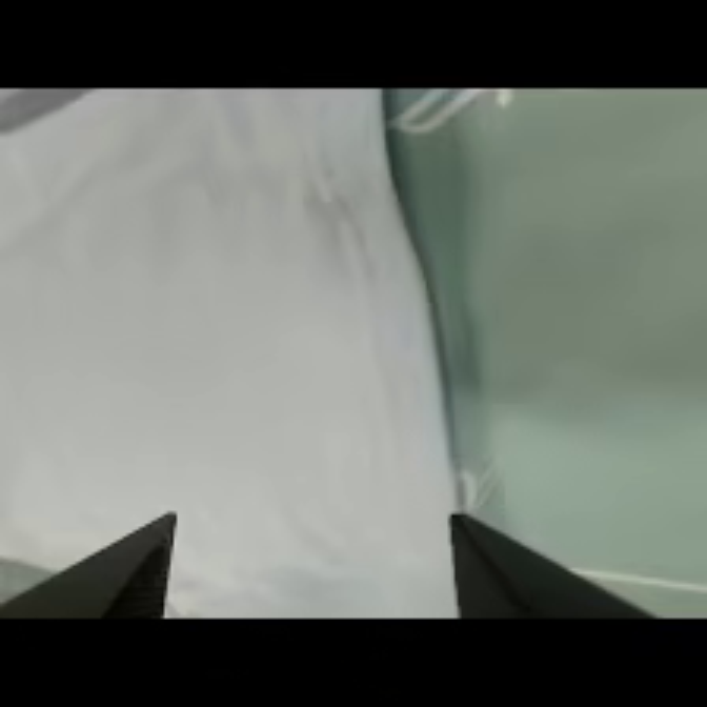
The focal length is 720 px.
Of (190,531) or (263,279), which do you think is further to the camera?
(190,531)

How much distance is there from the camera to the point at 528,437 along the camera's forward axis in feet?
0.630

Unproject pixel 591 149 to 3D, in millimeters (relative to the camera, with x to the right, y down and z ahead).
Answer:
(60, -52, 154)

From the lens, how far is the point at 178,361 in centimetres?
26.2

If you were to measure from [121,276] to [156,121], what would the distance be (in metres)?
0.061

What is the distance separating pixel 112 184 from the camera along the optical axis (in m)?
0.244

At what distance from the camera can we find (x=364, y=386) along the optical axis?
0.217 metres

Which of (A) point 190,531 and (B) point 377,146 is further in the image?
(A) point 190,531

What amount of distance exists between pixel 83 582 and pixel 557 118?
139 millimetres

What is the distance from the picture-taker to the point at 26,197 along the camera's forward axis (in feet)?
0.902

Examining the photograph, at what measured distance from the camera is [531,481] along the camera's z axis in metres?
0.197

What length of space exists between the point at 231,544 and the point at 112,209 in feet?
0.446

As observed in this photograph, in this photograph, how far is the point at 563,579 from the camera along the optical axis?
150mm

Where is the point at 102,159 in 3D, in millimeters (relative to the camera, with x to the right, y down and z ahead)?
(-68, -78, 241)

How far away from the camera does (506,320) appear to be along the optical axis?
18.2 centimetres

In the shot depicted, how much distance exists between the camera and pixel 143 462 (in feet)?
0.999

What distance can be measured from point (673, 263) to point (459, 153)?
0.176ft

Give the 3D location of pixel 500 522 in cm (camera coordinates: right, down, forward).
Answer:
(5.6, 3.7, 20.9)

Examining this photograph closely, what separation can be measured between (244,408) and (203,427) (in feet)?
0.083

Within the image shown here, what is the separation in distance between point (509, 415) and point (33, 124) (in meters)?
0.191
